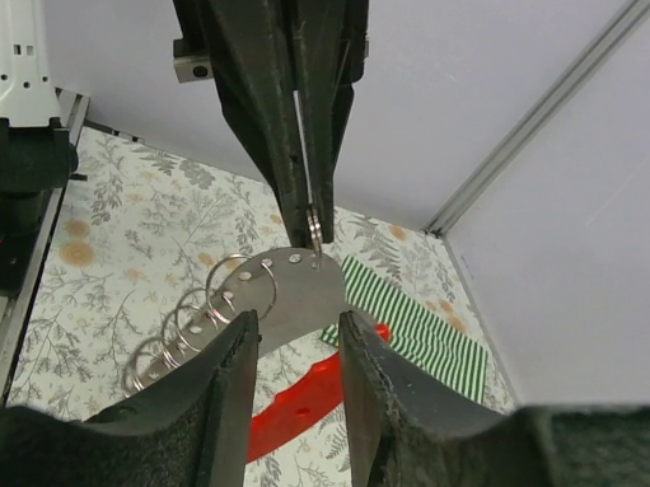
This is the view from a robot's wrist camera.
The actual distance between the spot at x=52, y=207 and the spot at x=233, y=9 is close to 0.542 meters.
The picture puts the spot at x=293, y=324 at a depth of 0.175 meters.
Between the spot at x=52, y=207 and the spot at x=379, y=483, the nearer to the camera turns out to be the spot at x=379, y=483.
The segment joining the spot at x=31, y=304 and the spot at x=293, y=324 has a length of 0.443 meters.
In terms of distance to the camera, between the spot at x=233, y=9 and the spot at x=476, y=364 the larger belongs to the spot at x=476, y=364.
